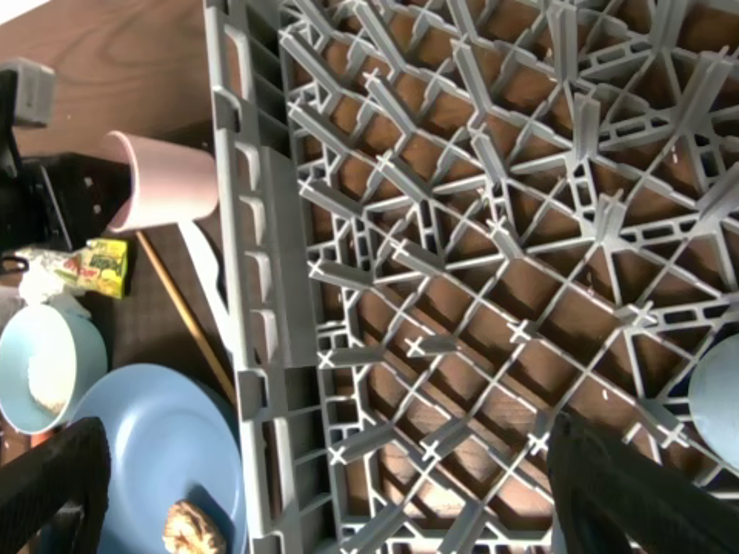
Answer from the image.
Is the pinkish cup left or right of the robot hand?
Answer:
Left
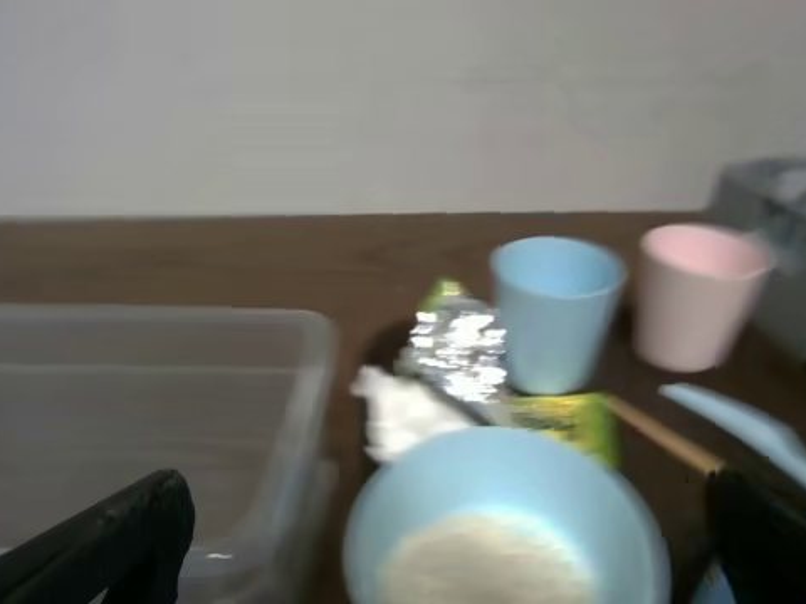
Is the pinkish cup left or right of the robot hand?
Answer:
Right
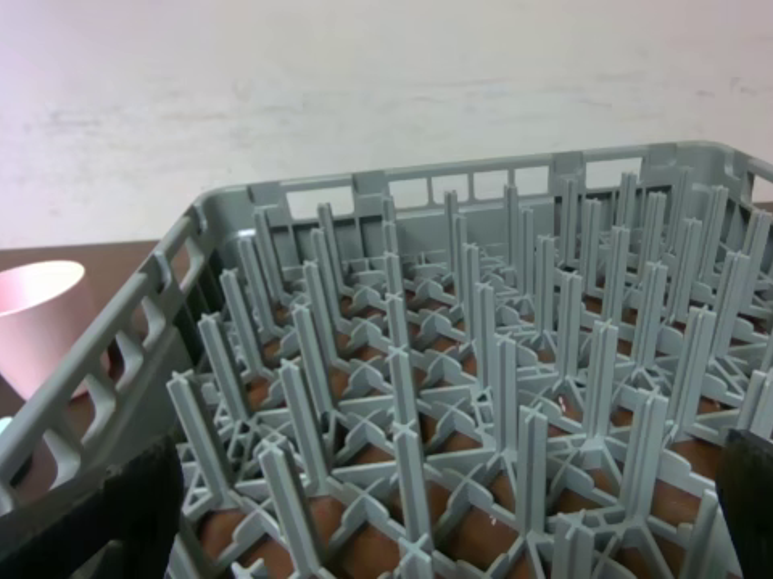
Is the pinkish cup left or right of the robot hand?
Answer:
Left
